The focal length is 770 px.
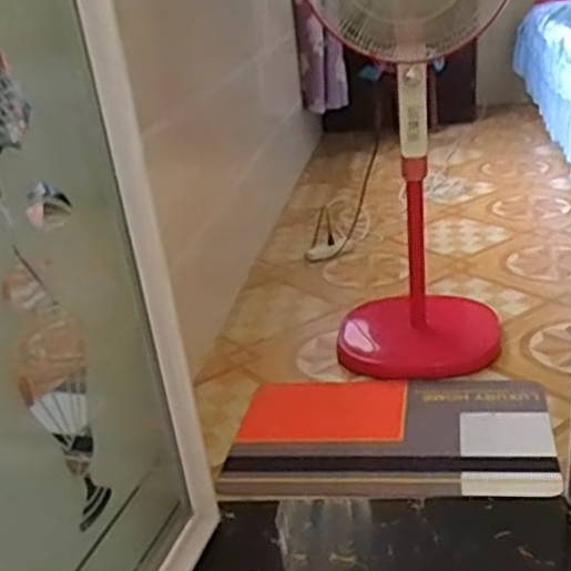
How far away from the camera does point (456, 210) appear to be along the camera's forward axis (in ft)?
9.287

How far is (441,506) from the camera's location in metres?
1.365

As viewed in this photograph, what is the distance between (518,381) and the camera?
5.622 ft

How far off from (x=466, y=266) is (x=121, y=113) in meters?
1.488

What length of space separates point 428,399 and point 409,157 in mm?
545

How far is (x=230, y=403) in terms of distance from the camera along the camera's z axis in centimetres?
175.0

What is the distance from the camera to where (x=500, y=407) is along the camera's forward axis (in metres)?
1.618

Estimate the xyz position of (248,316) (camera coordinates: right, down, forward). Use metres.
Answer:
(-0.096, 0.094, 2.200)

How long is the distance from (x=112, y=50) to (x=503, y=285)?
144.9cm

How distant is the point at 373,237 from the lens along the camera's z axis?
270.5 centimetres

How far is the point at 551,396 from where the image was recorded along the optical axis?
5.325ft

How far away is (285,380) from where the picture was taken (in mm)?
1844

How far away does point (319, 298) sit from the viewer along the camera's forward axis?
86.14 inches

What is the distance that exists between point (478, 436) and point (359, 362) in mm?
383

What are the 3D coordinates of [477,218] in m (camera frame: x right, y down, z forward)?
(0.693, -0.231, 2.753)

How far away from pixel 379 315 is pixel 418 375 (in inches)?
9.59

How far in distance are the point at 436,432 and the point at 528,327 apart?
516mm

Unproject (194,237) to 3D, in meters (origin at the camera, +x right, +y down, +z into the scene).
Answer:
(-0.244, -0.123, 2.226)
